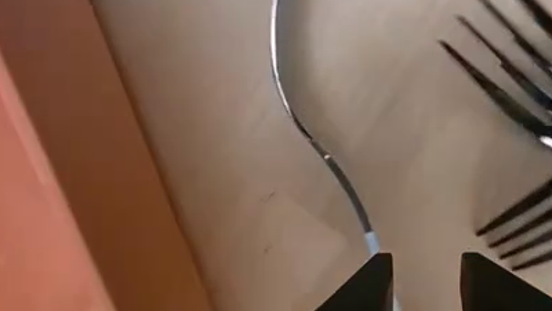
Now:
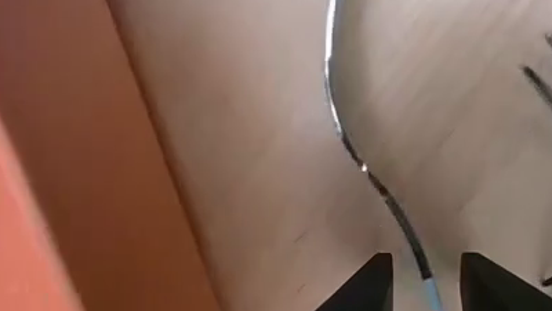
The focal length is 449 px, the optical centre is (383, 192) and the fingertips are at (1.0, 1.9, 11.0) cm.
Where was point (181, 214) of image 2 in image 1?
[156, 184]
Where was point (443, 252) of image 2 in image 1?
[385, 209]
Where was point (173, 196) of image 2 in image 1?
[148, 168]
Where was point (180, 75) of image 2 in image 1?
[151, 59]
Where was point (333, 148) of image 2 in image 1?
[285, 124]
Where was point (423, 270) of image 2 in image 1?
[364, 225]
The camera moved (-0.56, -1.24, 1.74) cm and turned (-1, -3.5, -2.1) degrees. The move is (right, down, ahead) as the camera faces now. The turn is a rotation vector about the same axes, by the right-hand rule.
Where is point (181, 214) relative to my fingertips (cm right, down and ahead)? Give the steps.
Match in image 1: (156, 184)
Lens distortion: small
Without the rotation = (156, 184) rotated by (1, 3.5, 2.1) degrees = (190, 169)
Shift in y = 169 - 214 = -45 px
Pixels from centre = 169 - 192 = -23 px
Depth = (focal length × move down - pixels from centre × move ahead) / shift = (449 × (-1.24) - (-23) × 1.74) / (-45) = (-556.76 - (-40.02)) / (-45) = -516.74 / (-45) = 11.5 cm
Right of the camera = (x - centre x) × depth / focal length = (181 - 383) × 11.5 / 449 = -5.2 cm
Down from the camera = (y - centre y) × depth / focal length = (214 - 192) × 11.5 / 449 = 0.6 cm
From the fingertips = (right, down, depth) - fingertips = (-5.2, 0.6, 11.5) - (1.0, 1.9, 11.0) = (-6.2, -1.3, 0.5) cm
Between the fingers? no
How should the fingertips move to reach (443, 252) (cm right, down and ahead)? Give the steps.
Match in image 1: (385, 209)
Lens distortion: small
Without the rotation = (385, 209) rotated by (1, 3.5, 2.1) degrees = (412, 202)
Shift in y = 202 - 252 = -50 px
Pixels from centre = 202 - 192 = 10 px
Depth = (focal length × move down - pixels from centre × move ahead) / shift = (449 × (-1.24) - 10 × 1.74) / (-50) = (-556.76 - 17.4) / (-50) = -574.16 / (-50) = 11.5 cm
Right of the camera = (x - centre x) × depth / focal length = (443 - 383) × 11.5 / 449 = 1.5 cm
Down from the camera = (y - centre y) × depth / focal length = (252 - 192) × 11.5 / 449 = 1.5 cm
From the fingertips = (right, down, depth) - fingertips = (1.5, 1.5, 11.5) - (1.0, 1.9, 11.0) = (0.5, -0.4, 0.5) cm
Between the fingers? maybe
